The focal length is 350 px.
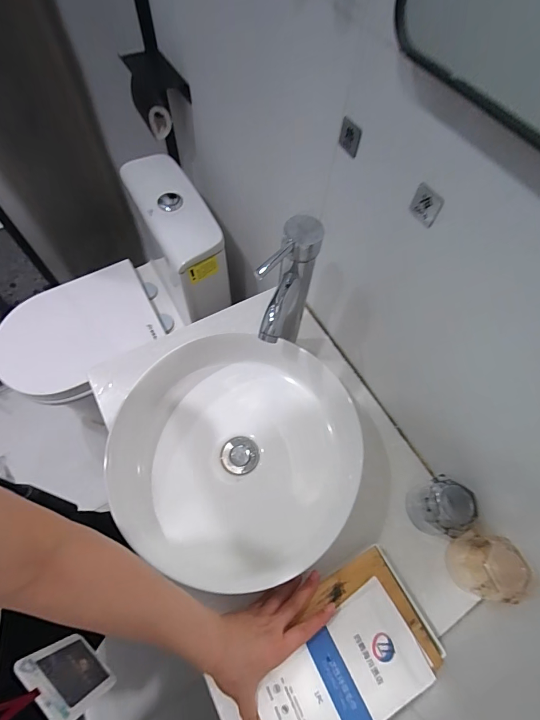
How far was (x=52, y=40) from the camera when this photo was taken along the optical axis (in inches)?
30.29

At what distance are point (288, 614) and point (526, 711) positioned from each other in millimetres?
243

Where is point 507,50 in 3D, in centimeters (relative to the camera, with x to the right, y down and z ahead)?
(26.9, -35.0, 39.7)

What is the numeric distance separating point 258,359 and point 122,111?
913 mm

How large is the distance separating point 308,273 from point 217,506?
0.377 meters

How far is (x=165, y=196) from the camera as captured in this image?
0.844 meters

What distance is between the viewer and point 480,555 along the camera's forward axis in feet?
1.588

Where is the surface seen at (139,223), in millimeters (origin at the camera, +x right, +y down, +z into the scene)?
(-403, -420, 1080)

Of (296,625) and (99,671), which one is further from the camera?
(296,625)

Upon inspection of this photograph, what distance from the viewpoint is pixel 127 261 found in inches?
43.83

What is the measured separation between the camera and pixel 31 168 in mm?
1018

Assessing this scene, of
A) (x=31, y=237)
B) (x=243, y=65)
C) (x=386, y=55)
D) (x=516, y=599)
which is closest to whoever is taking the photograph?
(x=386, y=55)

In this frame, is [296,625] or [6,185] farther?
[6,185]

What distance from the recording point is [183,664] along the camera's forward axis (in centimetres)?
99.8

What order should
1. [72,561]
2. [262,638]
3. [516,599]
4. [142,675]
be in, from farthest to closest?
[142,675], [516,599], [262,638], [72,561]

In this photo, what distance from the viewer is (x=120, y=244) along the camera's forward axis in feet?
3.778

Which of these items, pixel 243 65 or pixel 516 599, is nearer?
pixel 516 599

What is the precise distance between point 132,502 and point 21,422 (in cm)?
109.9

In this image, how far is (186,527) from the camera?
52.6cm

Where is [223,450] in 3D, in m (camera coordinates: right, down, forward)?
(-0.078, 0.152, 0.588)

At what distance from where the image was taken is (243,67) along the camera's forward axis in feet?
2.196

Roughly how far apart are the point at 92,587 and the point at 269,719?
11.52 inches

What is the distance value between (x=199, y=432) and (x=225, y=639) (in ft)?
0.977
